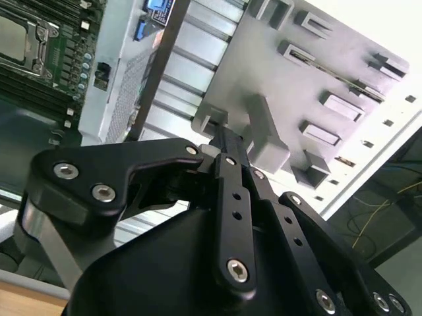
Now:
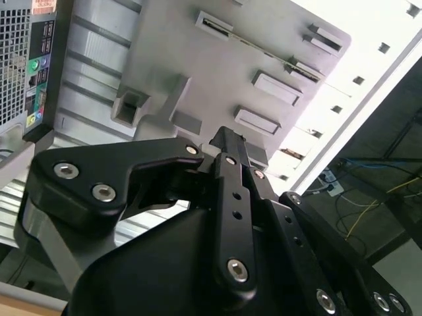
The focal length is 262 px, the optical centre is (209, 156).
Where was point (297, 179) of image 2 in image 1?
[347, 184]
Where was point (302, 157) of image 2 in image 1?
[353, 164]
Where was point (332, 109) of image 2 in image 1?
[384, 123]
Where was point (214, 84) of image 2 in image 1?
[286, 103]
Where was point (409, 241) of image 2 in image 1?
[417, 240]
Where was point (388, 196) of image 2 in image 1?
[399, 196]
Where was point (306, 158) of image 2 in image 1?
[356, 165]
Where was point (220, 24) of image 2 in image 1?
[305, 55]
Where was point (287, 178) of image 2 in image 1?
[337, 182]
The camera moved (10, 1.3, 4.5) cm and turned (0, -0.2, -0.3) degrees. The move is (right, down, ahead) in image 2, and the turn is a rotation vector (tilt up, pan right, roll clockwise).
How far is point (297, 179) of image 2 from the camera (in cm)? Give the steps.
Match in image 1: (347, 184)
Lens distortion: small
Without the rotation = (347, 184) rotated by (0, 0.2, 0.3) degrees = (348, 185)
Disparity in x = 348 - 297 = 51 px
Pixels from centre = 348 - 209 = 139 px
Depth = (focal length * move right - pixels from centre * move ahead) / disparity = (262 * 10 - 139 * 4.5) / 51 = (2620 - 625.5) / 51 = 1994.5 / 51 = 39.1 cm
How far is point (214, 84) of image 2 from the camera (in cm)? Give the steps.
Match in image 1: (286, 103)
Lens distortion: small
Without the rotation = (286, 103) rotated by (0, 0.2, 0.3) degrees = (287, 103)
Disparity in x = 287 - 214 = 73 px
Pixels from centre = 287 - 209 = 78 px
Depth = (focal length * move right - pixels from centre * move ahead) / disparity = (262 * 10 - 78 * 4.5) / 73 = (2620 - 351) / 73 = 2269 / 73 = 31.1 cm
